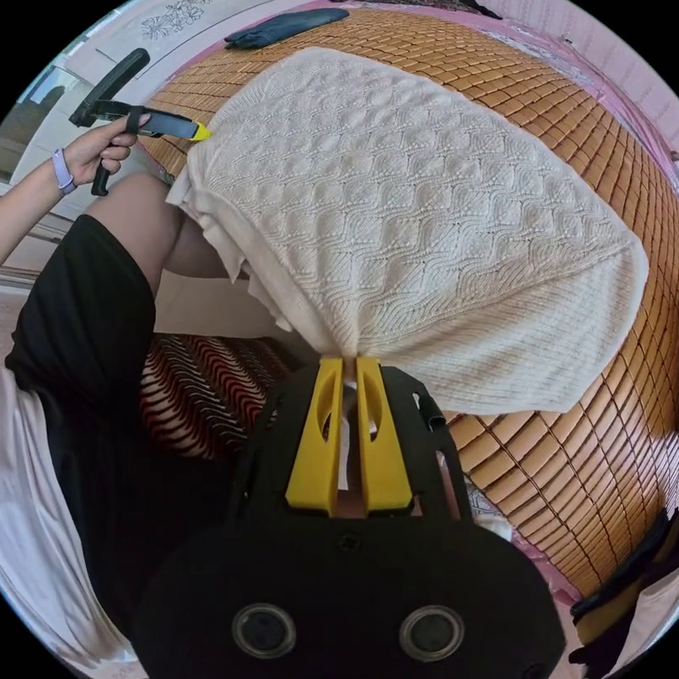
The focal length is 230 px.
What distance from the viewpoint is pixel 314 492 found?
57 mm

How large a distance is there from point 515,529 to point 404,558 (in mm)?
221

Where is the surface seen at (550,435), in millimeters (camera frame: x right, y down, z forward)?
(173, 75, 132)

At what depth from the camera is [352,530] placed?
43 millimetres

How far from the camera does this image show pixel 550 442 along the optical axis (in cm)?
13.1

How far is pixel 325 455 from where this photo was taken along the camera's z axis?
0.223 feet

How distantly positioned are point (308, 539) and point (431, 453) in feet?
0.150

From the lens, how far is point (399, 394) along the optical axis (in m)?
0.090

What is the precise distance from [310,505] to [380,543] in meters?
0.023

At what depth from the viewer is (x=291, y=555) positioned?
3.7 centimetres

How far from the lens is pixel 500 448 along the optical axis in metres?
0.143

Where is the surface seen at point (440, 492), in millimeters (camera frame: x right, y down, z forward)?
(29, 43, 54)

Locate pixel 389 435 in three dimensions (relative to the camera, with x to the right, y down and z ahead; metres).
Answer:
(0.017, 0.032, 0.073)

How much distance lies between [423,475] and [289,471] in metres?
0.041

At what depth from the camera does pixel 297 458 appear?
0.220ft

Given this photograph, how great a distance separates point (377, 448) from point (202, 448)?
23.0 centimetres

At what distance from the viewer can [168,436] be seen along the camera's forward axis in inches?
7.90

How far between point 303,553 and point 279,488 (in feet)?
0.073
